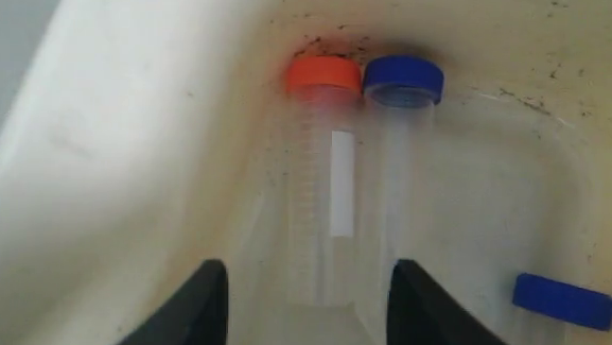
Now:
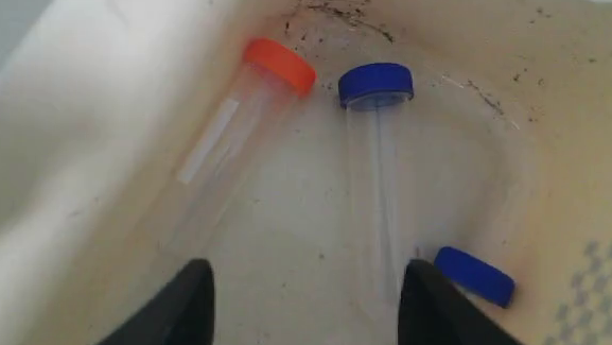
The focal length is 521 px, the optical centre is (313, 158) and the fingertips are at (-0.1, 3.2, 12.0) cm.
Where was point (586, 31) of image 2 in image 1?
out of view
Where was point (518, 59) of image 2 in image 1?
[548, 56]
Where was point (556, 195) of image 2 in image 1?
out of view
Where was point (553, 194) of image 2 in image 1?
out of view
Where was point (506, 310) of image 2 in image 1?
[609, 333]
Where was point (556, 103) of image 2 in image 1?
[607, 92]
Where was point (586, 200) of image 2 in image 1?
out of view
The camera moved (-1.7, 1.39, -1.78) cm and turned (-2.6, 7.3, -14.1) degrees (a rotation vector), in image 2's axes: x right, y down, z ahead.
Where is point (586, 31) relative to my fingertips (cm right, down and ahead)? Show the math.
In image 1: out of view, so can't triangulate
Depth ≈ 18.6 cm
Right of the camera ≈ 9.6 cm
Down from the camera ≈ -4.5 cm
From the fingertips = (right, down, depth) − fingertips = (9.6, -4.5, 18.6) − (-0.1, 3.2, 12.0) = (9.7, -7.7, 6.6) cm
Between the fingers? no
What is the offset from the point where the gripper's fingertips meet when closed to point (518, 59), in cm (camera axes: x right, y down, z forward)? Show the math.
In image 1: (548, 56)
Lens distortion: small
With the camera's turn undone = (548, 56) rotated by (2.6, -7.3, 14.1) degrees = (493, 87)
Shift in y = 87 − 59 = 28 px
Pixels from centre = 87 − 158 = -71 px
Depth = (focal length × move down − pixels from centre × move ahead) ÷ shift = (521 × 1.39 − (-71) × (-1.78)) ÷ 28 = (724.19 − 126.38) ÷ 28 = 597.81 ÷ 28 = 21.4 cm
Right of the camera = (x − centre x) × depth ÷ focal length = (518 − 313) × 21.4 ÷ 521 = 8.4 cm
Down from the camera = (y − centre y) × depth ÷ focal length = (59 − 158) × 21.4 ÷ 521 = -4.1 cm
From the fingertips = (right, down, depth) − fingertips = (8.4, -4.1, 21.4) − (-0.1, 3.2, 12.0) = (8.5, -7.3, 9.4) cm
Between the fingers? no
